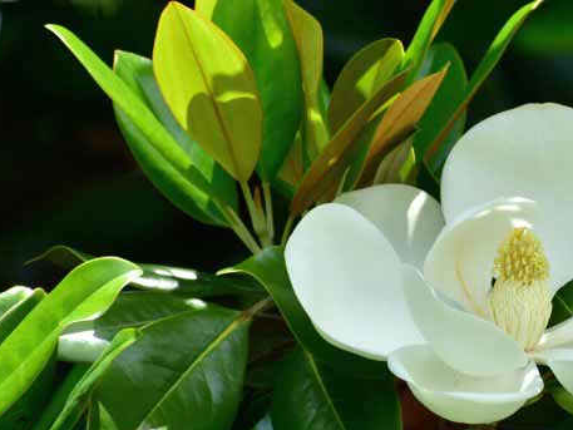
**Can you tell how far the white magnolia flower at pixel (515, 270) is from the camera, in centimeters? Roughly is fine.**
80 cm

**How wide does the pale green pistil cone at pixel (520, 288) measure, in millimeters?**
25 mm

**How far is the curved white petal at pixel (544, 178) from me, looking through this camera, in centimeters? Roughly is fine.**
82 cm

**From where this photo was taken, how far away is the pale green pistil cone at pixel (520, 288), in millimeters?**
800 mm

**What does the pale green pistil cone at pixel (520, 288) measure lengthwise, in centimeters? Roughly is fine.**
5 cm

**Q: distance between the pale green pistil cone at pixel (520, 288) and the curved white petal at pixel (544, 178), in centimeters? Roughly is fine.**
5 cm

